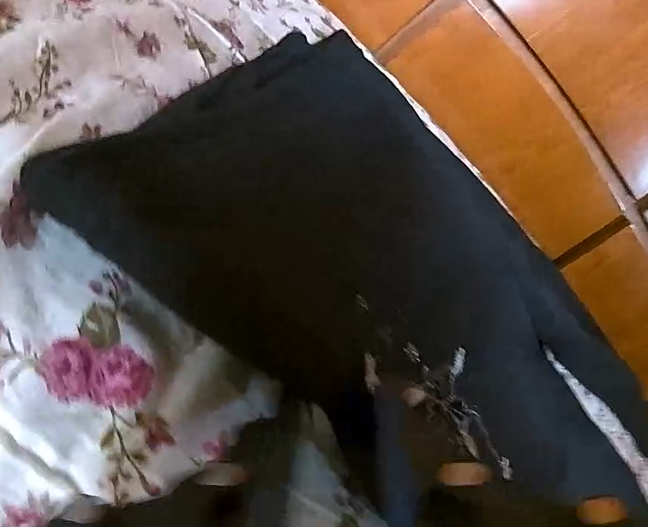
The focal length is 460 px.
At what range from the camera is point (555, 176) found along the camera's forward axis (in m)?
0.57

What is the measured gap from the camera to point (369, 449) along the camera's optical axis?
14.6 cm

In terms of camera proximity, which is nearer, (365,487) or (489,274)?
(365,487)

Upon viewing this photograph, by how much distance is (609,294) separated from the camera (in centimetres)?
61.9

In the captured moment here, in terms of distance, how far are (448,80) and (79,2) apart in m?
0.48

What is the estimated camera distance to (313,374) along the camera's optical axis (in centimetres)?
14.5

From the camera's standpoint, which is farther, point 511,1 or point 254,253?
point 511,1

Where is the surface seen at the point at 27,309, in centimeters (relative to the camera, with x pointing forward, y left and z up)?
(9.7, 7.3, -1.1)

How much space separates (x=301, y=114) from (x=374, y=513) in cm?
18.4

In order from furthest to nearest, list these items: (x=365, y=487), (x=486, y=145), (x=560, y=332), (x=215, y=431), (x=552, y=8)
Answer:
(x=486, y=145) → (x=552, y=8) → (x=560, y=332) → (x=365, y=487) → (x=215, y=431)

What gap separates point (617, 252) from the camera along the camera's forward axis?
585 mm

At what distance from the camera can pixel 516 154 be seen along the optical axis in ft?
1.87

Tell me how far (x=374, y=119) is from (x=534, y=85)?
375mm

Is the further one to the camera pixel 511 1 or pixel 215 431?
pixel 511 1

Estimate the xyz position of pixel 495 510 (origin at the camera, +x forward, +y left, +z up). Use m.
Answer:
(0.065, -0.028, -0.041)

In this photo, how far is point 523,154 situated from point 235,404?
1.830 ft

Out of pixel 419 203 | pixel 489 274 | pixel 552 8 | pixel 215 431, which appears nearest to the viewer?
pixel 215 431

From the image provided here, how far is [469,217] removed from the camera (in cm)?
29.5

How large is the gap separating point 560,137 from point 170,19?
1.687 feet

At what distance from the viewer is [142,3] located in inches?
8.10

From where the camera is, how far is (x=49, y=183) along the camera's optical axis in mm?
108

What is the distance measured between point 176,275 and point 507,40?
21.42 inches

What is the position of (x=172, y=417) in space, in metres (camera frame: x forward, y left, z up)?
(0.114, 0.041, -0.041)
